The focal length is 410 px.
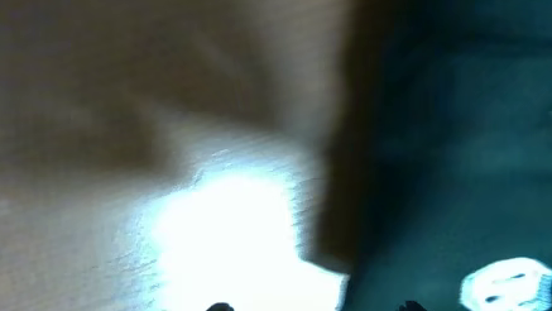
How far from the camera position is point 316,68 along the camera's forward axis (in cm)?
13.7

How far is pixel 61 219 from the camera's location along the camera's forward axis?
0.423ft

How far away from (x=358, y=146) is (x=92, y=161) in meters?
0.086

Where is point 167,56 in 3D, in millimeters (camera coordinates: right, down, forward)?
(-31, -29, 126)

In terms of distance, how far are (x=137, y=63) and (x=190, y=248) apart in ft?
0.200

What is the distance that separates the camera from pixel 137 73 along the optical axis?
4.91 inches

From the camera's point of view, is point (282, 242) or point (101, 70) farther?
point (282, 242)

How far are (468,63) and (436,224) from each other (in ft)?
0.181

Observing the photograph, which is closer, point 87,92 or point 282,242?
point 87,92

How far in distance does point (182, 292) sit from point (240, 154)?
5.2 cm

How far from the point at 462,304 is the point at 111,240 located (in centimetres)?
13.2

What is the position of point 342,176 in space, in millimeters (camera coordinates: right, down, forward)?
(25, 8, 148)

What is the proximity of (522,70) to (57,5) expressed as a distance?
0.132m

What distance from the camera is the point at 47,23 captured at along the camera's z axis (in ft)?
0.384

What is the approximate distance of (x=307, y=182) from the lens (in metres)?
0.145

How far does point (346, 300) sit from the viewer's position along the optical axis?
0.158 meters

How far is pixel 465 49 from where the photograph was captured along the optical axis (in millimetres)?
115

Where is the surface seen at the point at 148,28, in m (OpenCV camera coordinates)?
(-0.036, -0.036, 0.123)

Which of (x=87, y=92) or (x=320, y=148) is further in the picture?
(x=320, y=148)

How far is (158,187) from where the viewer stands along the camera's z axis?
134 mm

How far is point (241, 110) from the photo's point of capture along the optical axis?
13.4cm
